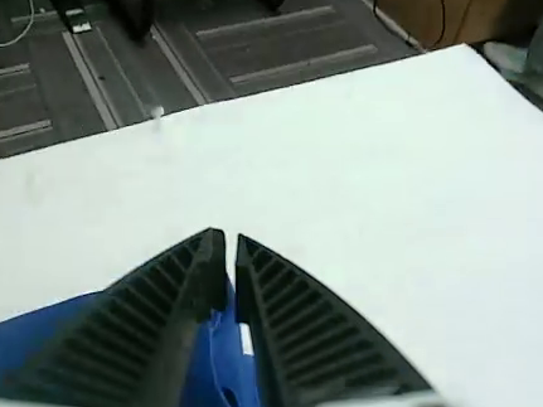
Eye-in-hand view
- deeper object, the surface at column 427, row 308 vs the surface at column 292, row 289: the surface at column 427, row 308
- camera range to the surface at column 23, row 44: 145.5 centimeters
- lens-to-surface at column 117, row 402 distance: 8.3 centimeters
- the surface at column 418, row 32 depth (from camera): 159.2 centimeters
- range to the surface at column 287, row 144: 32.6 centimeters
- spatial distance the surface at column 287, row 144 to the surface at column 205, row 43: 127.7 centimeters
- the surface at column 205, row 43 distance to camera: 152.2 centimeters
